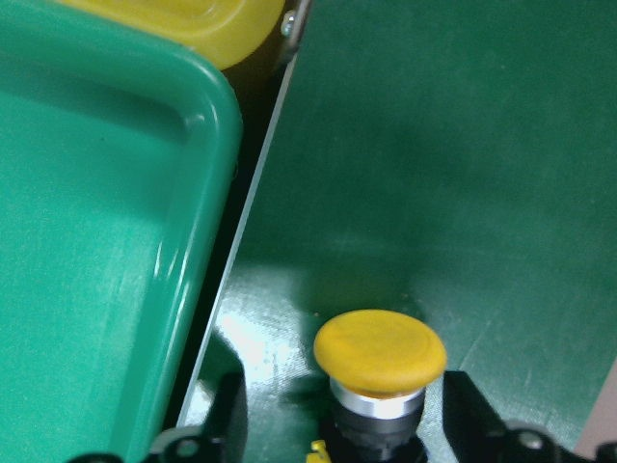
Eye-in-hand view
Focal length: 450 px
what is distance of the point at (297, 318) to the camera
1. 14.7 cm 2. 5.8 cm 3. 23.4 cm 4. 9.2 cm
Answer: 1. 14.7 cm
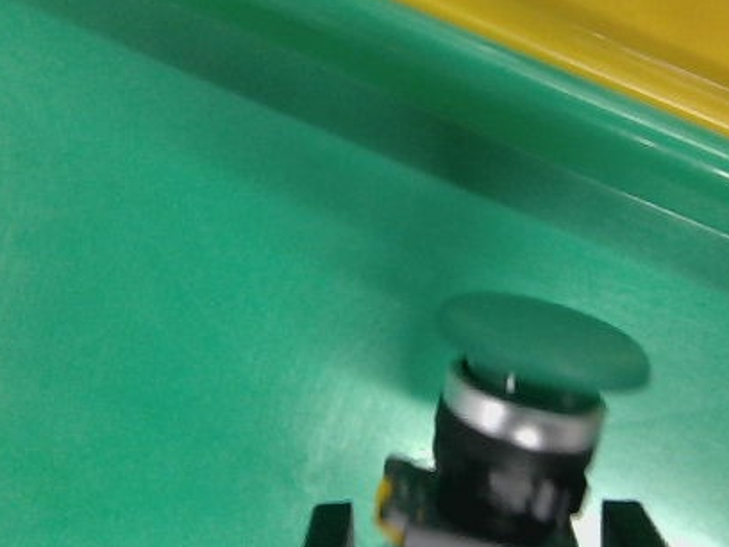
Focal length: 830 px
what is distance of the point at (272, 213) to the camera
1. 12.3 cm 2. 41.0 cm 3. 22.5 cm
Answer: 3. 22.5 cm
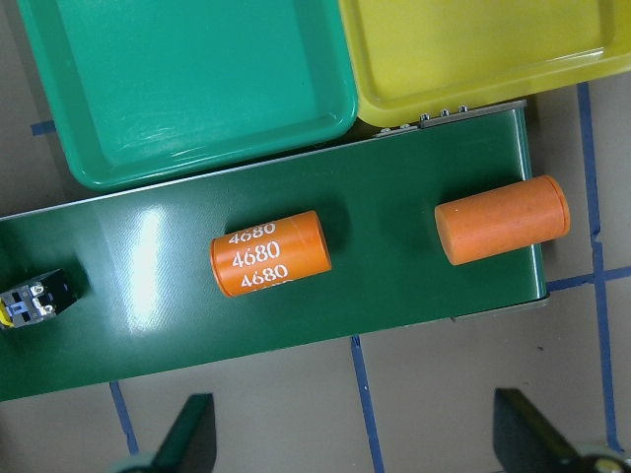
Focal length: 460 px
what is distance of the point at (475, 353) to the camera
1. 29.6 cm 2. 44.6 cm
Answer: 2. 44.6 cm
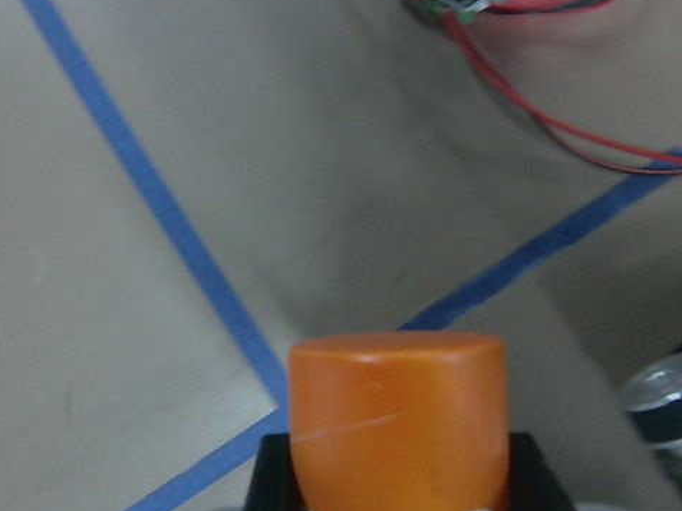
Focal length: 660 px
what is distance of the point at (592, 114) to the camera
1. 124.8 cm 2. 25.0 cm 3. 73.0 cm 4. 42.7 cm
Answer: 2. 25.0 cm
